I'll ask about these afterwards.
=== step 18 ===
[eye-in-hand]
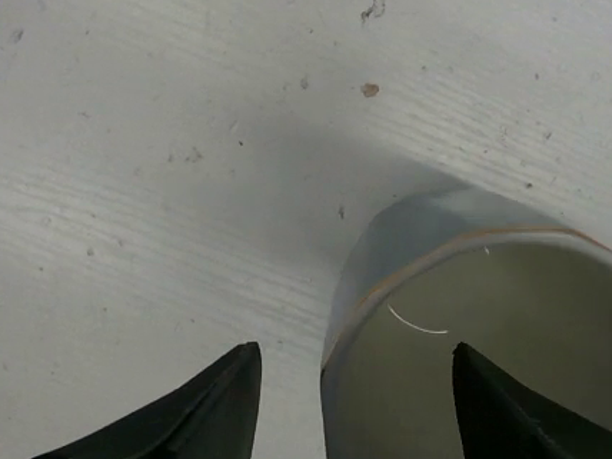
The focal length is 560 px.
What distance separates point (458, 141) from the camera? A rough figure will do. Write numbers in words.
Two hundred thirteen millimetres
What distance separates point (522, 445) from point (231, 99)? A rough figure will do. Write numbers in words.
One hundred seventy-one millimetres
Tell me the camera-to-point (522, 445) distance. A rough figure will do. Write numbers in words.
Seventy-five millimetres
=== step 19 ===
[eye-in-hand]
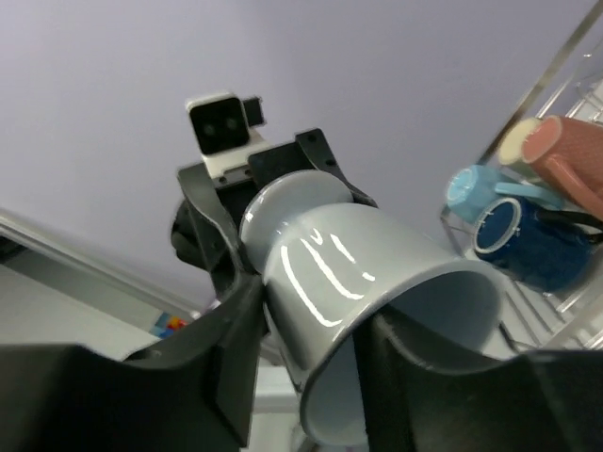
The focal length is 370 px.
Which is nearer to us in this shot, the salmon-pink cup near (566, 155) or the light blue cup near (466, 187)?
The salmon-pink cup
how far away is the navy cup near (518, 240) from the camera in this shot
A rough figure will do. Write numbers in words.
Three hundred eighty millimetres
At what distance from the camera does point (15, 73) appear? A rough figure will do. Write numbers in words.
Six hundred twenty millimetres
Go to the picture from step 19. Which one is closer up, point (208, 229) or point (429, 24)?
Point (208, 229)
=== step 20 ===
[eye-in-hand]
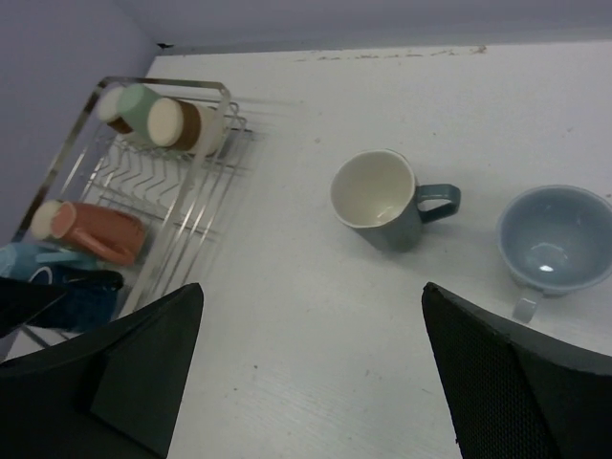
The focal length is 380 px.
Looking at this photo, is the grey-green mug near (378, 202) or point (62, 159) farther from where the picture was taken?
Point (62, 159)
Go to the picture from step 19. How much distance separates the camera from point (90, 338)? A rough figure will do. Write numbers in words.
Two thousand three hundred six millimetres
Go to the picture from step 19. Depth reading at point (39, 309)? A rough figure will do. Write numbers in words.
Two thousand three hundred seventy-four millimetres
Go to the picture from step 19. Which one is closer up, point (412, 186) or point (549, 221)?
Point (549, 221)
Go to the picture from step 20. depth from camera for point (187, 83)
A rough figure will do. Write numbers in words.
Five hundred thirty-three millimetres
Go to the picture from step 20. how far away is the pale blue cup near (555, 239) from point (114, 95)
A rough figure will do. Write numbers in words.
Six hundred thirty-three millimetres
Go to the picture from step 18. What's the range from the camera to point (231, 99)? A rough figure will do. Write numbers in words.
Two hundred fifteen millimetres
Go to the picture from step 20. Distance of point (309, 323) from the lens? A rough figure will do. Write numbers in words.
Four hundred fifty-three millimetres
